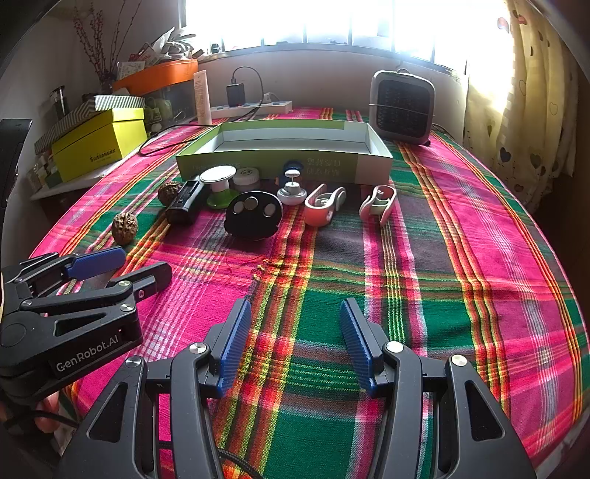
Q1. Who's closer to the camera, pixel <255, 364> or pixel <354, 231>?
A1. Looks like pixel <255, 364>.

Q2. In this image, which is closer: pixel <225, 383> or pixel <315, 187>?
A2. The closer one is pixel <225, 383>.

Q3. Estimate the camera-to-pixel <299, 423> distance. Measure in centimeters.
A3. About 8.2 cm.

